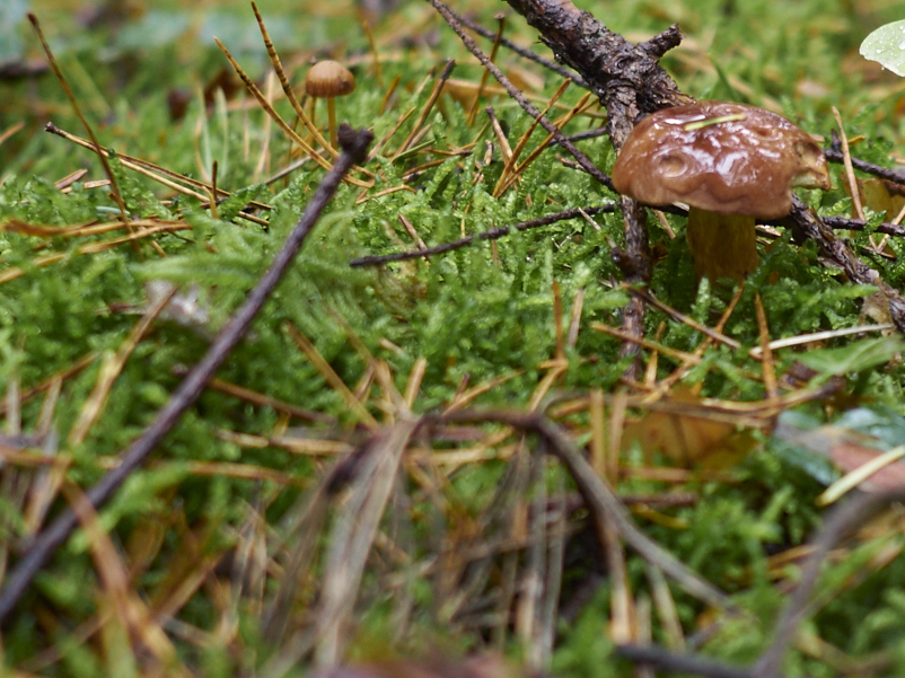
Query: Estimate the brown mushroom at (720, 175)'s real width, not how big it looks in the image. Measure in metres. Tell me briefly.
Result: The width of the brown mushroom at (720, 175) is 0.044 m.
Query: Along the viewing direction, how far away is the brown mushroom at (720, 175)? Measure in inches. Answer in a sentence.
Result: From the viewpoint of this photo, the brown mushroom at (720, 175) is 12.1 in away.
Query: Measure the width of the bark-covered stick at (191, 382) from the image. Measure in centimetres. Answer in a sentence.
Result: The real-world width of the bark-covered stick at (191, 382) is close to 0.5 cm.
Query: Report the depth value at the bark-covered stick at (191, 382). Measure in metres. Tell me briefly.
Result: The depth of the bark-covered stick at (191, 382) is 0.289 m.
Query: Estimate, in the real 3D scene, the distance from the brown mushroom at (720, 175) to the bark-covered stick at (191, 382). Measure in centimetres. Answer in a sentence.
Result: The segment joining the brown mushroom at (720, 175) and the bark-covered stick at (191, 382) has a length of 11.3 cm.
